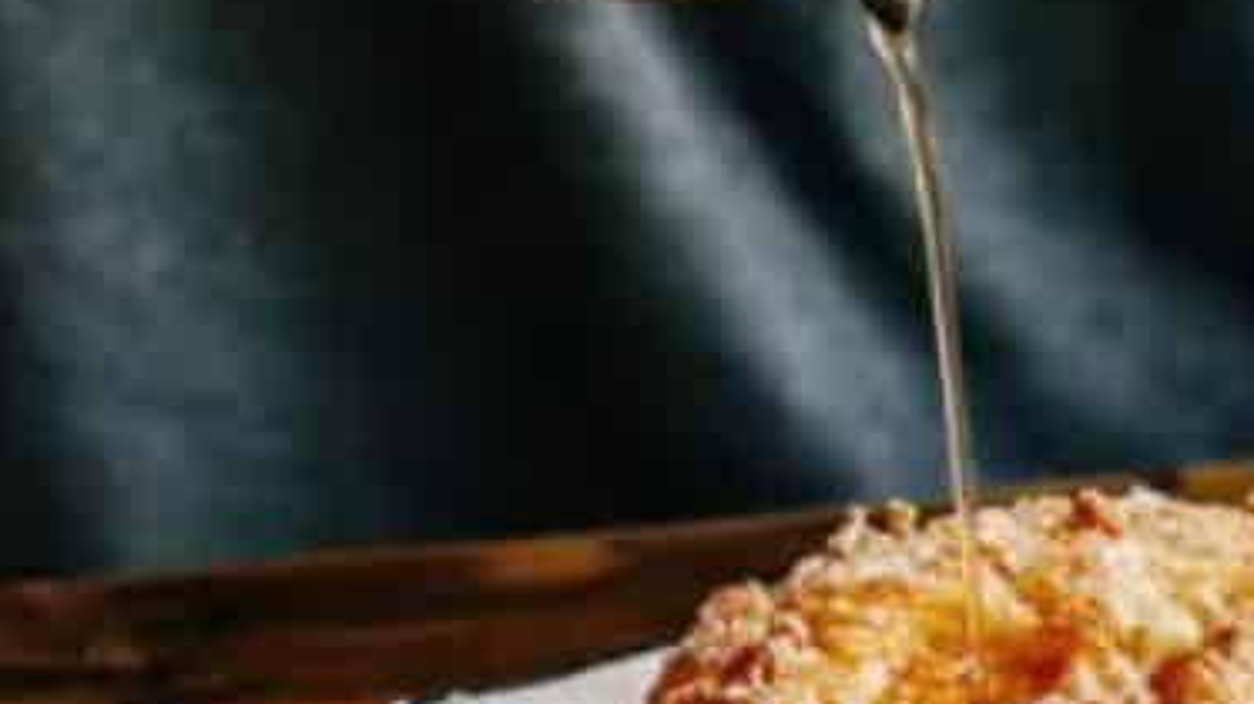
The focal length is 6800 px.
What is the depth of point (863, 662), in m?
0.982
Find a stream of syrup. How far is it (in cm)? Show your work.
Pixel: (943, 293)
Opposite edges: (886, 5), (984, 672)
Span in pixels = √((984 − 886)² + (672 − 5)²) = 674 px
True span ≈ 9.7 cm
Depth = focal length × true span ÷ span in pixels = 6800 × 9.7 ÷ 674 = 97.9 cm
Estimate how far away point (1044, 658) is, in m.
0.986
